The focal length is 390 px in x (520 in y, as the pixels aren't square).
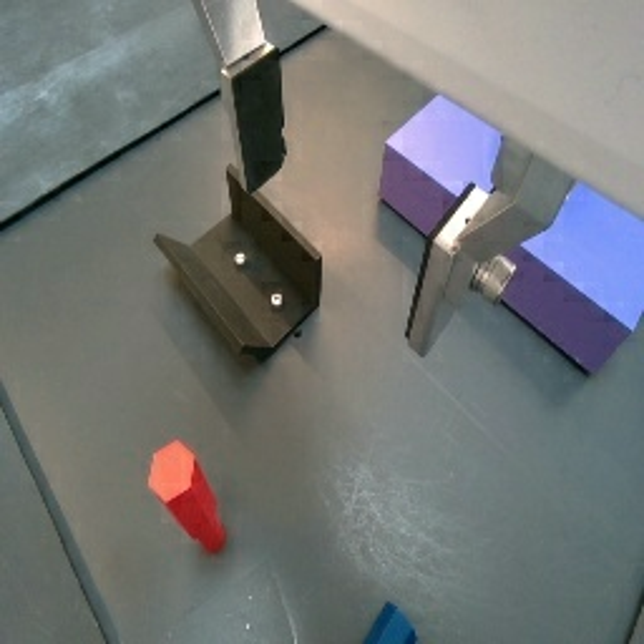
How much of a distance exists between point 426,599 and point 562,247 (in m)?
0.230

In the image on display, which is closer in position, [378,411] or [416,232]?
[378,411]

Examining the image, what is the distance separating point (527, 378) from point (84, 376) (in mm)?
365

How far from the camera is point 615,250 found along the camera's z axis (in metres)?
0.315

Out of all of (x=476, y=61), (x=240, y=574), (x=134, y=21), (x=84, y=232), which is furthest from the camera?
(x=134, y=21)

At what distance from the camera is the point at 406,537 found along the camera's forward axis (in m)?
0.268

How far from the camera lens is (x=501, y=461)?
0.293 meters

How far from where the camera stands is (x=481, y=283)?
115mm

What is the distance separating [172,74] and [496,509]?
0.475 meters

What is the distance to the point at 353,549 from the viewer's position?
0.264m

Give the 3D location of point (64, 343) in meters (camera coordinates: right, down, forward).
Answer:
(-0.213, 0.014, 0.331)

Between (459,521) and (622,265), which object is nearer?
(459,521)

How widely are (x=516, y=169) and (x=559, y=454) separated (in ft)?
0.885

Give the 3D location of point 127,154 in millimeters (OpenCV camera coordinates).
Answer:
(-212, -142, 441)

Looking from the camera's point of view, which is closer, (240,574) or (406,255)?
(240,574)

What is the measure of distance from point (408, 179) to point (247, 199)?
152mm

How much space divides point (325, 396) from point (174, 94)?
1.106ft

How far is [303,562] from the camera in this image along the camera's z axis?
260 millimetres

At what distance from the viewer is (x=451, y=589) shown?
254mm

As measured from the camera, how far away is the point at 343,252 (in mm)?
382

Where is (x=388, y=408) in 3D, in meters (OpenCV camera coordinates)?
(0.058, 0.052, 0.310)

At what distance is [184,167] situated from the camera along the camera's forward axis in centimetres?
43.3

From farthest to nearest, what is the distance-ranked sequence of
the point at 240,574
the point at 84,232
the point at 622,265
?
the point at 84,232 → the point at 622,265 → the point at 240,574
